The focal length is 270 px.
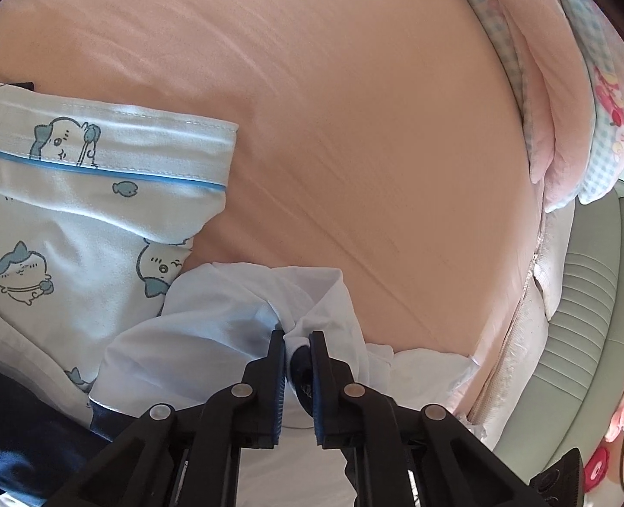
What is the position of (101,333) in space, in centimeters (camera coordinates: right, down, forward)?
(-9.4, 3.4, 8.8)

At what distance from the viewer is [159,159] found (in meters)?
0.09

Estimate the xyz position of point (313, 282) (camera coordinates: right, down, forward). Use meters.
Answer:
(0.001, 0.015, 0.137)

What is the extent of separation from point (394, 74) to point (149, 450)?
0.797ft

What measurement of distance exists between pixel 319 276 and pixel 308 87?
106mm

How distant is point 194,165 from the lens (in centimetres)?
10.1

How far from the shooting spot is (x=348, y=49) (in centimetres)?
13.7

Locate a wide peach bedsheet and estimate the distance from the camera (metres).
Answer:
[343,124], 0.146 metres

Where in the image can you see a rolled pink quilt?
(559, 116)

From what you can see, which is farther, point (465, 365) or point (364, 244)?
point (465, 365)

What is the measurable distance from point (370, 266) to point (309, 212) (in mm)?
62

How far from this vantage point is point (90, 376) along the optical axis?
8.1 cm

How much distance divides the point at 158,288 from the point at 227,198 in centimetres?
5.2

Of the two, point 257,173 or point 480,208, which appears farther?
point 480,208

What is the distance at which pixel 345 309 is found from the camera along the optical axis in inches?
5.29

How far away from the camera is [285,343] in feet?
0.35

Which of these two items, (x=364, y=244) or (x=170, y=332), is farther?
(x=364, y=244)

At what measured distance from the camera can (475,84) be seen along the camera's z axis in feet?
0.79

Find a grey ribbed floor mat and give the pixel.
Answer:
[590,301]

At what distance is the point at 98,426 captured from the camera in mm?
70
